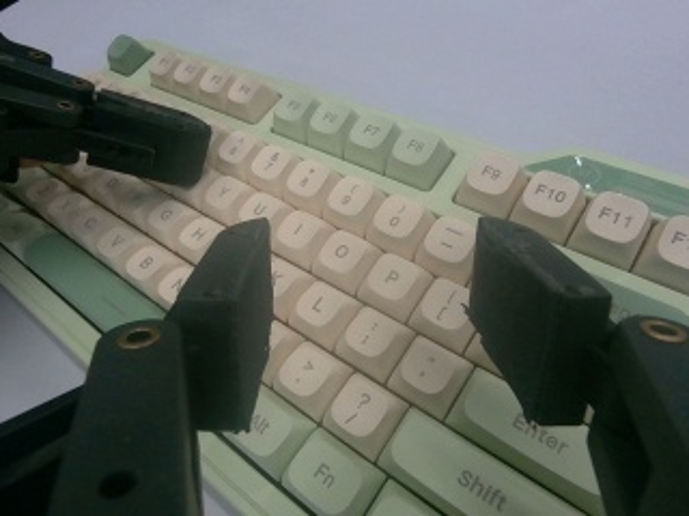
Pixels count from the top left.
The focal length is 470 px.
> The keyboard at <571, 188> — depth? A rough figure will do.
14 cm.
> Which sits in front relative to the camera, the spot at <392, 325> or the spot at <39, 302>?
The spot at <392, 325>.
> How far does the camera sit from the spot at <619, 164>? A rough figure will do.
15 cm.
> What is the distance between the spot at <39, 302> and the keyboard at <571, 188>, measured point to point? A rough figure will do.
19 cm.
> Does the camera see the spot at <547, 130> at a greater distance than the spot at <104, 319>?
Yes.
